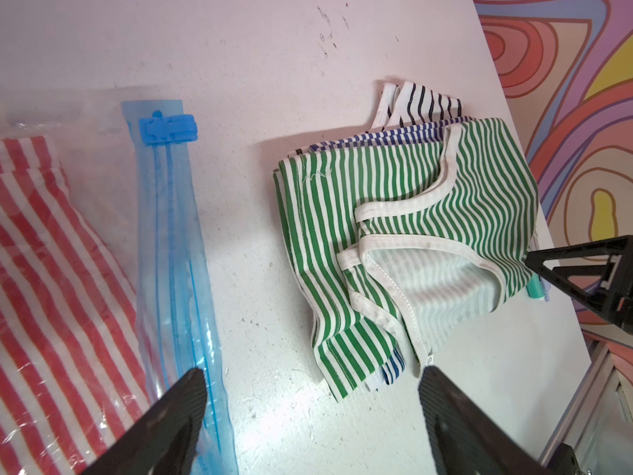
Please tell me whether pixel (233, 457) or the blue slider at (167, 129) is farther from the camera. pixel (233, 457)
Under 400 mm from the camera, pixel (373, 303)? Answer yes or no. yes
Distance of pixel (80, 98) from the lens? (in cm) ~16.3 cm
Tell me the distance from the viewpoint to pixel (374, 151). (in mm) ~233 mm
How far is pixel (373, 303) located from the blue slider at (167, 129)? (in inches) ~6.9 in
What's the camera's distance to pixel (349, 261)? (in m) ~0.205 m
